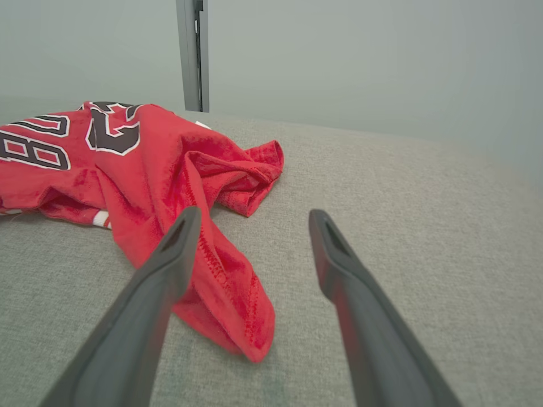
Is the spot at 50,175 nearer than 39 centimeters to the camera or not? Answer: Yes
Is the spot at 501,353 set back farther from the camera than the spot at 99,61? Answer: No
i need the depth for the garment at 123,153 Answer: 20.5 centimeters
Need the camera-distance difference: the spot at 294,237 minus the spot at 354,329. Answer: 14.4 centimeters
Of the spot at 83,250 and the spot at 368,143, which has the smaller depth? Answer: The spot at 83,250
